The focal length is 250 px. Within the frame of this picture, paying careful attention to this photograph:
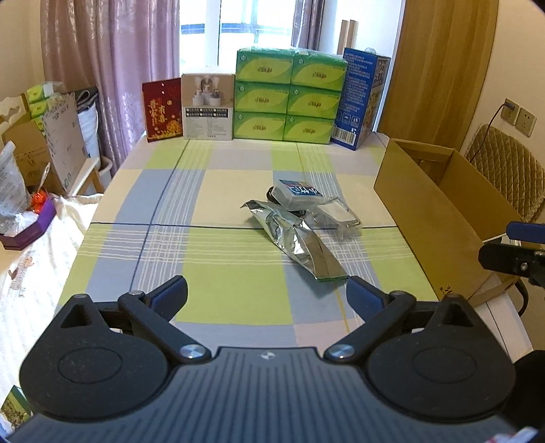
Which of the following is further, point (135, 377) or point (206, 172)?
point (206, 172)

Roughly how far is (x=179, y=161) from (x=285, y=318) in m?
0.419

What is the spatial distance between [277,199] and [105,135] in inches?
58.56

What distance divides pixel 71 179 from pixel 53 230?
1.249ft

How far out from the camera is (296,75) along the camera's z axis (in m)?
0.529

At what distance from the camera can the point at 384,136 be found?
2.571 ft

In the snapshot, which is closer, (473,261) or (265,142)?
(473,261)

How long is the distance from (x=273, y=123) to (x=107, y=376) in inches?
25.37

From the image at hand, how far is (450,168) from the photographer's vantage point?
0.502 metres

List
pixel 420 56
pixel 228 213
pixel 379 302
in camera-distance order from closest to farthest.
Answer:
pixel 379 302 < pixel 228 213 < pixel 420 56

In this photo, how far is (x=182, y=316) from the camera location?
0.288m

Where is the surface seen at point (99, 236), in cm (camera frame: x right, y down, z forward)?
(-28.6, 3.2, 36.5)

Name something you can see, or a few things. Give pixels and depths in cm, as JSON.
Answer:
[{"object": "white product box", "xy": [208, 106], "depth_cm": 56.9}, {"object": "checked tablecloth", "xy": [218, 273], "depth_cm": 34.6}, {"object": "silver foil pouch", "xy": [300, 244], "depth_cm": 33.5}, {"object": "small blue-labelled box", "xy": [299, 193], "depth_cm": 41.3}, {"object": "tall blue milk carton", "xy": [361, 97], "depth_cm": 56.9}, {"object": "red card", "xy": [162, 109], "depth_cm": 55.3}]

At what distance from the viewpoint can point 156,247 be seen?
0.366 m

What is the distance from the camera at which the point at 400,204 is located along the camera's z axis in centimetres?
43.9

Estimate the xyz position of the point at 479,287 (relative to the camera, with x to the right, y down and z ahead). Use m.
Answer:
(0.283, 0.094, 0.243)

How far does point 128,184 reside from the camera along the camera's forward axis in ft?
1.545

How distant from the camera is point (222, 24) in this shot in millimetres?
1282
